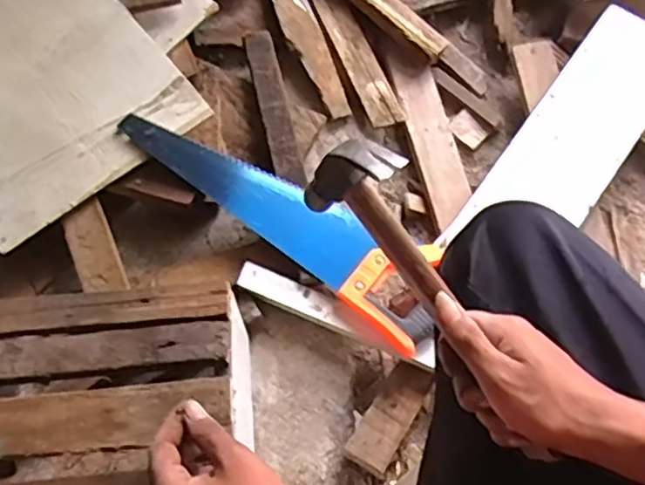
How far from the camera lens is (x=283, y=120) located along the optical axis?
79.2 cm

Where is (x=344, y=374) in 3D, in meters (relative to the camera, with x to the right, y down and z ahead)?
(0.024, 0.141, 0.723)

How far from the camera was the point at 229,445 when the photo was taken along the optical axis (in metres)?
0.45

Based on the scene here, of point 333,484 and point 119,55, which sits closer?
point 333,484

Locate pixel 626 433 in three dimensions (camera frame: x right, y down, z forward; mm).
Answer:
(176, 110, 391)

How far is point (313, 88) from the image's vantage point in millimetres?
846

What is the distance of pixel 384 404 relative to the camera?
0.70 meters

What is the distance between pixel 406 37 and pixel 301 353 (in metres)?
0.43

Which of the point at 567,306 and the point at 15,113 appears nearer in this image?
the point at 567,306

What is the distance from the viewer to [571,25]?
0.90 m

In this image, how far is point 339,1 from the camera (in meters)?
0.88

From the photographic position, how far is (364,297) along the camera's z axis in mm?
699

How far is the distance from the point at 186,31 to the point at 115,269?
305 mm

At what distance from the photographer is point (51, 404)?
53.2cm

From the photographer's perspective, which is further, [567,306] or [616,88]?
[616,88]

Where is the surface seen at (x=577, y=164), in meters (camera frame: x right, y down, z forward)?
(0.302, -0.092, 0.800)

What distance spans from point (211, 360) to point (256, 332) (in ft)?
0.57

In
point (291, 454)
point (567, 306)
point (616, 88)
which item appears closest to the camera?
point (567, 306)

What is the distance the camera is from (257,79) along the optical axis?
0.81 metres

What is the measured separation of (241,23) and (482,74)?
1.061 feet

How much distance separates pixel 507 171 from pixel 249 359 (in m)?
0.37

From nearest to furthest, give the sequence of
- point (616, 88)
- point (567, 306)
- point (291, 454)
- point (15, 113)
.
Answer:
point (567, 306) → point (291, 454) → point (15, 113) → point (616, 88)

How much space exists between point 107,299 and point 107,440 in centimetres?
11.7
